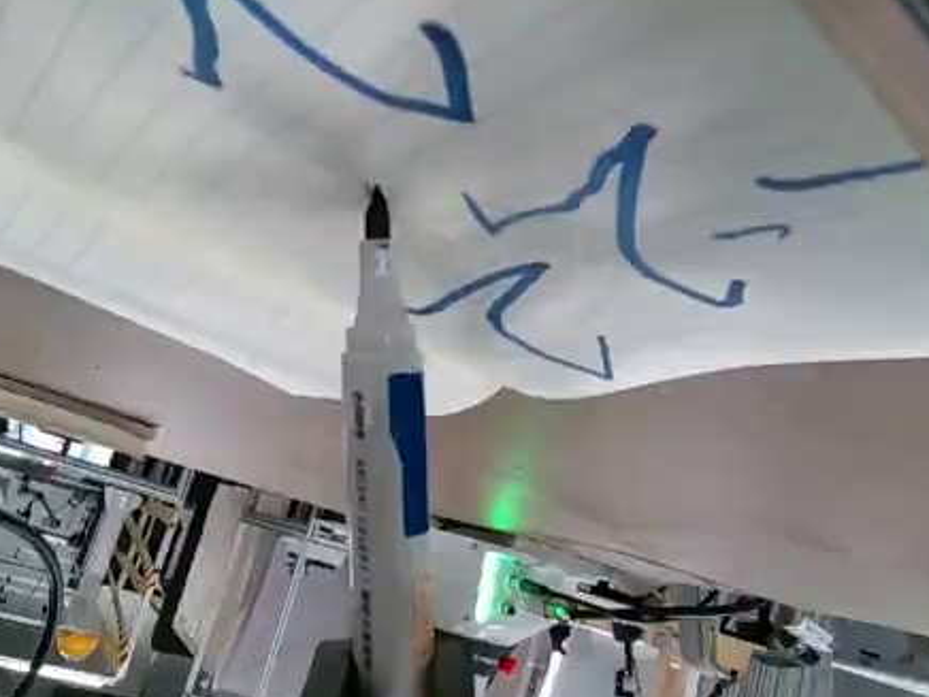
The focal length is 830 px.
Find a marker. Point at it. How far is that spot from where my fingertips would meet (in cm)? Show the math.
Where the fingertips would meet: at (400, 674), depth ≈ 15.6 cm
Marker: at (384, 380), depth ≈ 12.8 cm
Forward = object depth − fingertip depth = 12.8 − 15.6 = -2.8 cm
Right of the fingertips ≈ -0.1 cm
Down from the fingertips ≈ -5.5 cm
Straight-line distance = √(forward² + right² + down²) = √((-2.8)² + (-0.1)² + (-5.5)²) = 6.2 cm
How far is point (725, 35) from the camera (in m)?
0.086
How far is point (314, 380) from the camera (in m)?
0.297
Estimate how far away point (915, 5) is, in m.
0.081
